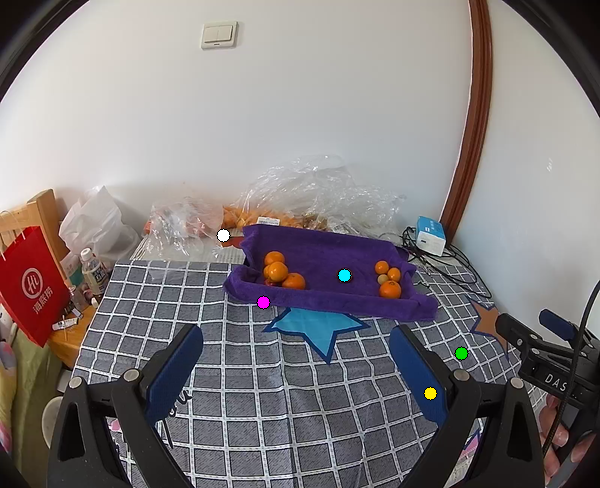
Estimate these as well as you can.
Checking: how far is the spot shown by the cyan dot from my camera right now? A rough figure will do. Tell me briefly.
About 44 cm from the camera.
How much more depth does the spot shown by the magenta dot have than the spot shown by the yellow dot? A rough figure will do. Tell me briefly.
It's 31 cm farther away.
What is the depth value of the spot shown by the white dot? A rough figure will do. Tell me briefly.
Around 54 cm.
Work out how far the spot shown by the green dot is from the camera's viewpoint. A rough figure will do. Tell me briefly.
Its depth is about 31 cm.
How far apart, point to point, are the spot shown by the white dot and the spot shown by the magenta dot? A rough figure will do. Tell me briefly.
I get 24 cm.
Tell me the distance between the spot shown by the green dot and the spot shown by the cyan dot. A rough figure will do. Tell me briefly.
Approximately 27 cm.
